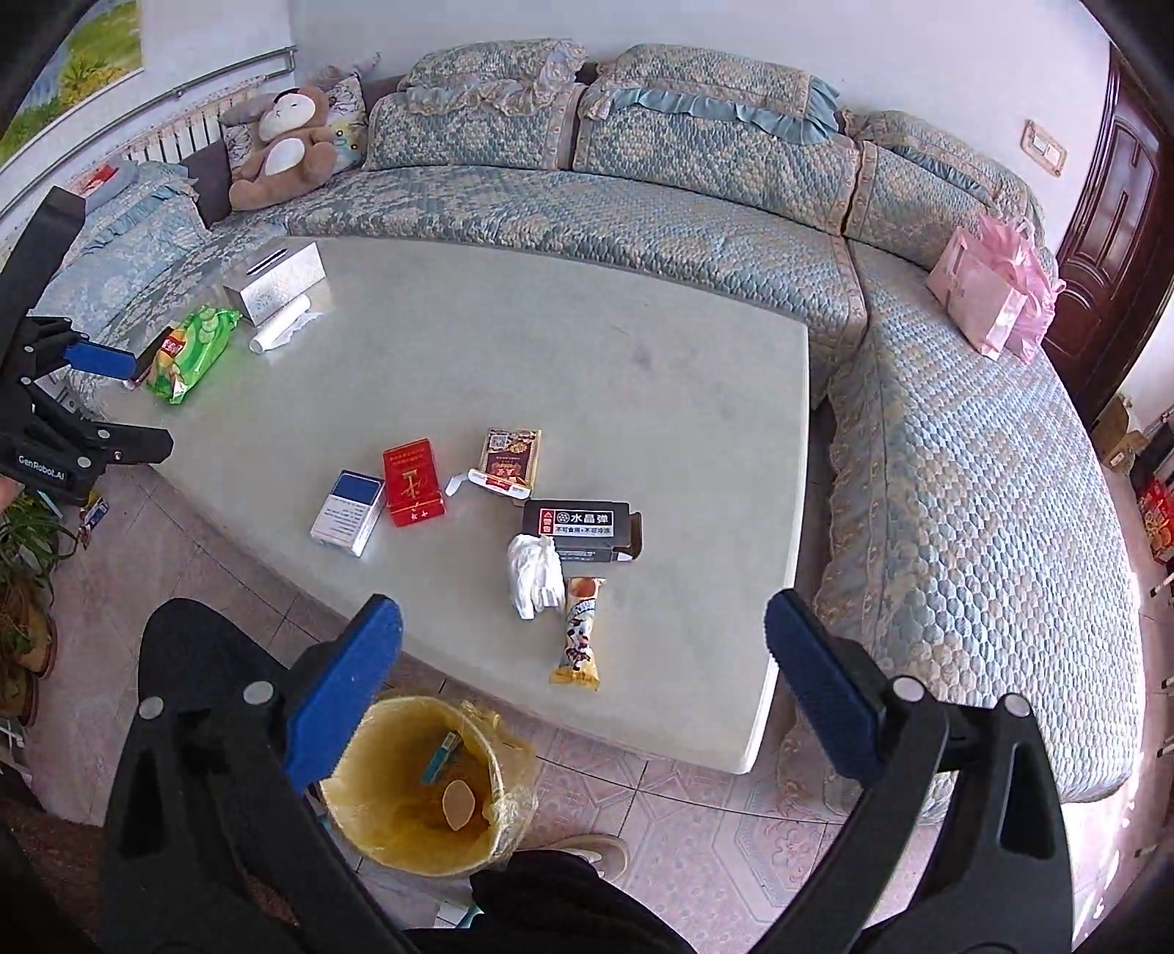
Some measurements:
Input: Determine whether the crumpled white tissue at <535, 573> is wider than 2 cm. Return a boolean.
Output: true
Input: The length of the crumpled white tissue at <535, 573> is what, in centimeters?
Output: Approximately 6.7 cm.
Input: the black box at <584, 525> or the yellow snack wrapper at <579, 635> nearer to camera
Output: The yellow snack wrapper is in front.
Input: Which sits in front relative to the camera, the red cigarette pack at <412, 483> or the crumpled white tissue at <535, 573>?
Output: Looks like the crumpled white tissue.
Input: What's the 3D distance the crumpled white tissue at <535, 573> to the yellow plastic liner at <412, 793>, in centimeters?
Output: Somewhere around 52.2 cm.
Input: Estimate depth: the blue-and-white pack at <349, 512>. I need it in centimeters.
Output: Around 41.8 cm.
